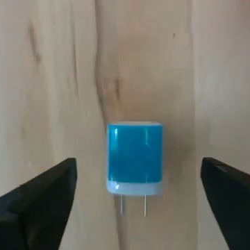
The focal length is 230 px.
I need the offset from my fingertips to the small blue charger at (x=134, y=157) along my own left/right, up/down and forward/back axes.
0.003 metres to the left, 0.006 metres up and 0.003 metres back.
